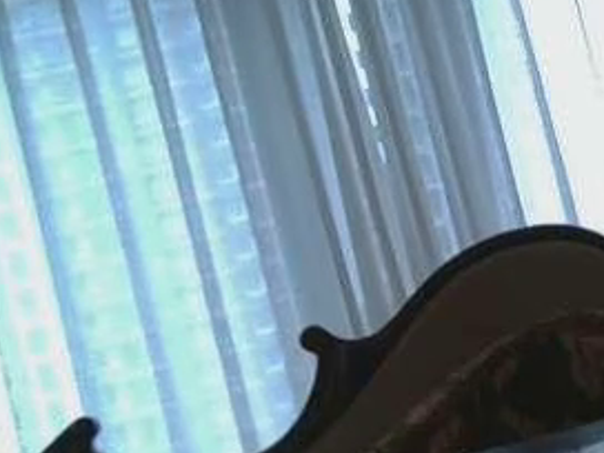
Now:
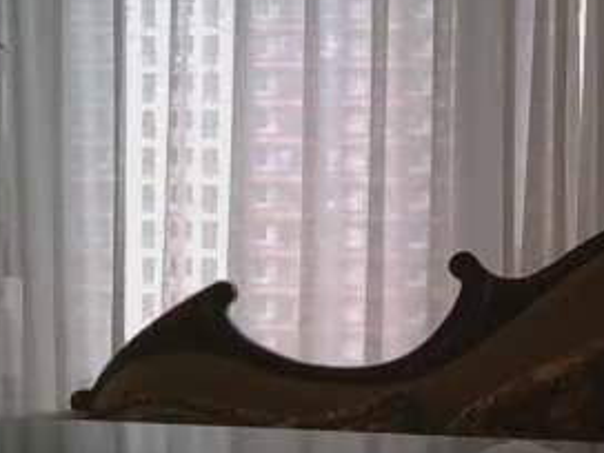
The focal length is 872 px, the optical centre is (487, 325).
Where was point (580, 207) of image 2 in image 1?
[409, 253]
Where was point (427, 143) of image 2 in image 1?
[248, 228]
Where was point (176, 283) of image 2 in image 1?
[26, 435]
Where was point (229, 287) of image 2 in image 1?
[90, 422]
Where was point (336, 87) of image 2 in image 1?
[141, 196]
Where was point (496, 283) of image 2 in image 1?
[349, 346]
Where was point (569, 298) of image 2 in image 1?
[419, 342]
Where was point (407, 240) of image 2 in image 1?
[254, 329]
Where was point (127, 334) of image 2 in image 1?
out of view
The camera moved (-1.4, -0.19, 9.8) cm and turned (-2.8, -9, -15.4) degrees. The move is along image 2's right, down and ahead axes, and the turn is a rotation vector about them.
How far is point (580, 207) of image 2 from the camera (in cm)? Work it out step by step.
In image 1: (409, 253)
Lens distortion: small
Without the rotation = (409, 253) rotated by (2.8, 9, 15.4) degrees = (572, 210)
Shift in x = 572 − 580 = -8 px, too small to triangulate
Estimated depth ≈ 244.2 cm
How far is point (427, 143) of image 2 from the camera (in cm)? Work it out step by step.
In image 1: (248, 228)
Lens distortion: small
Without the rotation = (248, 228) rotated by (2.8, 9, 15.4) degrees = (426, 147)
Shift in y = 147 − 143 = 4 px, too small to triangulate
Estimated depth ≈ 246.3 cm
